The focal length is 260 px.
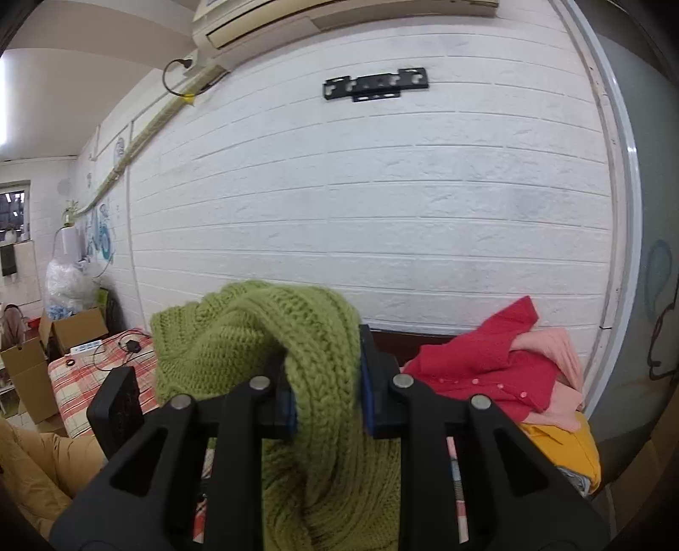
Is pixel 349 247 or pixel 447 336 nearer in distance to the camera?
pixel 447 336

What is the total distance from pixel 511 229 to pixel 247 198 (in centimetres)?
68.0

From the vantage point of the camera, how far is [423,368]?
1.540ft

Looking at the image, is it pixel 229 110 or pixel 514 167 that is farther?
pixel 229 110

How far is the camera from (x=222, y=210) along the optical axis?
0.771 metres

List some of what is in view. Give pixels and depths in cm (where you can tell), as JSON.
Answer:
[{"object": "black bracket", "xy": [376, 87], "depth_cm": 50.2}, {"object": "white brick wall", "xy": [382, 221], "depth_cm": 55.6}, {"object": "green knitted sweater", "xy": [297, 339]}]

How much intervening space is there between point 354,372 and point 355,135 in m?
0.573

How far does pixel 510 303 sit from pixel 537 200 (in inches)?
8.79

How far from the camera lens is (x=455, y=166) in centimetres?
46.5

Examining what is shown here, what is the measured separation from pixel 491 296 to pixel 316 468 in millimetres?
518

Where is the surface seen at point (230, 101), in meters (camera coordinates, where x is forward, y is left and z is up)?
(0.690, 0.325, 0.547)

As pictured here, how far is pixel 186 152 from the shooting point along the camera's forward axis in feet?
2.694

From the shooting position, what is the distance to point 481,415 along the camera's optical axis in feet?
0.208

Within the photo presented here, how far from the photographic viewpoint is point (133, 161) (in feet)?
3.394

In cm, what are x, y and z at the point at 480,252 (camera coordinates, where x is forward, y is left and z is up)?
(46.8, -30.7, 3.1)

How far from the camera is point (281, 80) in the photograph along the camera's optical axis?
60.0 centimetres

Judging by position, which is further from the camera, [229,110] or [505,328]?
[229,110]

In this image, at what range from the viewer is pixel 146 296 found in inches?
45.59
